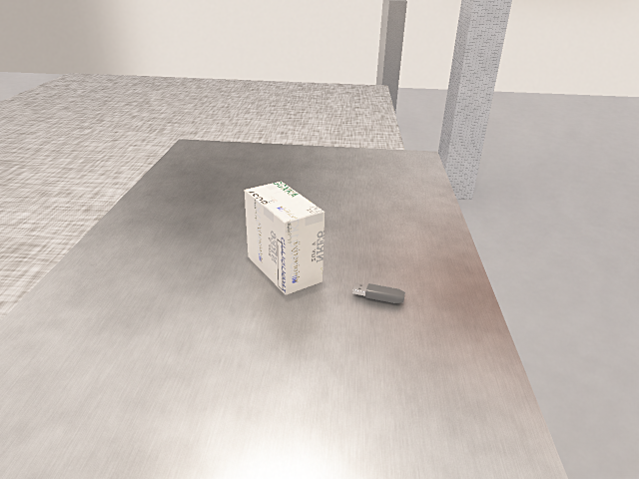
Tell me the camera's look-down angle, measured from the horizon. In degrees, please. 30 deg
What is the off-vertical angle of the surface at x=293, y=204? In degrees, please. 90 deg
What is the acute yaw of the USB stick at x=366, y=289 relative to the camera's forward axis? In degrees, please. 75 deg
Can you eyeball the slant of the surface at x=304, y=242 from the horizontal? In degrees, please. 90 deg
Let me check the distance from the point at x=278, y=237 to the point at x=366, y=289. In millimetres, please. 93 millimeters
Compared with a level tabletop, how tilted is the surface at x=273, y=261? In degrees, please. 90 deg
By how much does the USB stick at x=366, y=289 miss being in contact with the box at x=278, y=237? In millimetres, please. 32 millimeters
